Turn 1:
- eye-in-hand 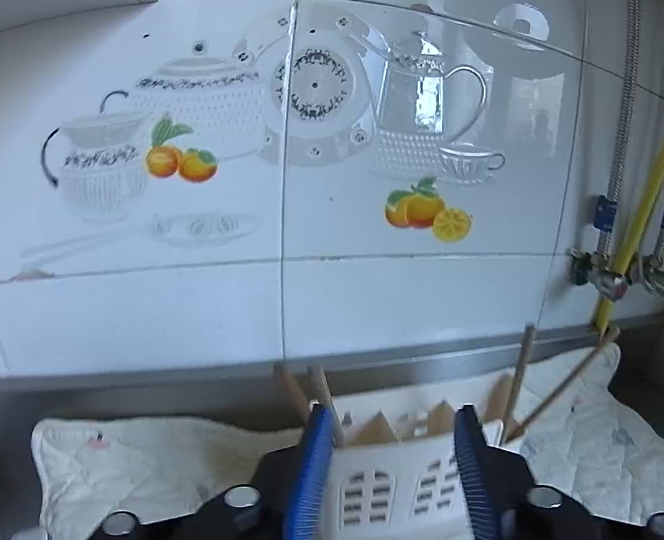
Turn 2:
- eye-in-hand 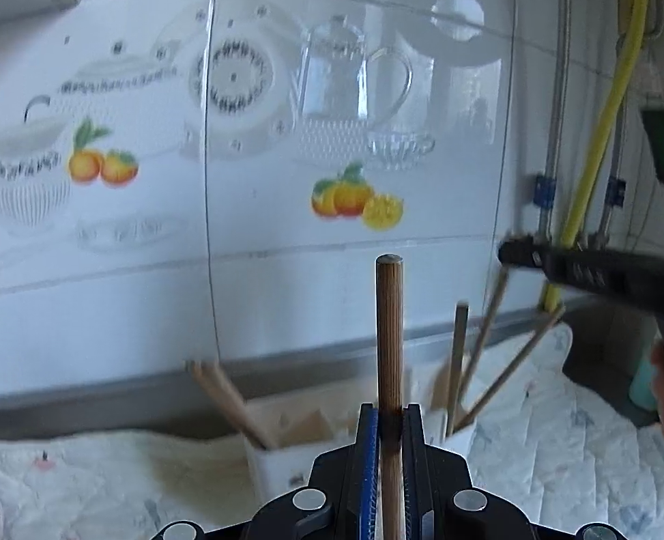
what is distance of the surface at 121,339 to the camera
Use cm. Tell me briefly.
Looks like 37.1 cm.
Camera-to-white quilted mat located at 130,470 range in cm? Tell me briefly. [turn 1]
It's roughly 38.1 cm from the lens.
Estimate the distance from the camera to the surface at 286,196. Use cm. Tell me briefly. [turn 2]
39.0 cm from the camera.
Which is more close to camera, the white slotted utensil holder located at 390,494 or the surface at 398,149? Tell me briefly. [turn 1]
The white slotted utensil holder located at 390,494 is closer.
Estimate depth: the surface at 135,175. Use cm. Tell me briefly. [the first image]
Approximately 34.3 cm.
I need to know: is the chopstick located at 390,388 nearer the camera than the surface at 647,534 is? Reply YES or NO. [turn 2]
YES
